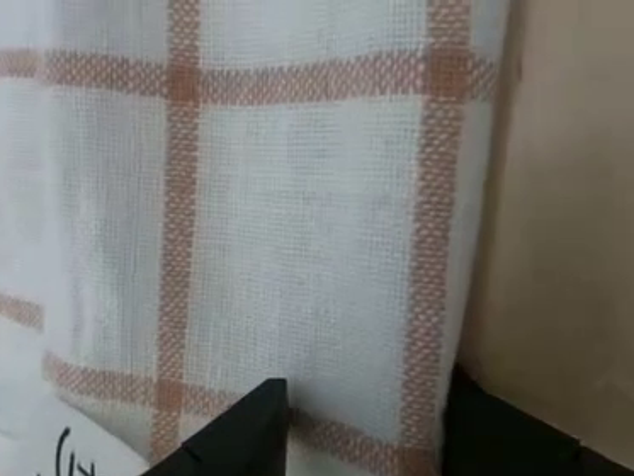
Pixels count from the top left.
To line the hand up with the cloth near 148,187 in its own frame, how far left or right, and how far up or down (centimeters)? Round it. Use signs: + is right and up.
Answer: (-5, 4)
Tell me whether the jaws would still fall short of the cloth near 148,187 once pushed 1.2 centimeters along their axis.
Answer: Yes
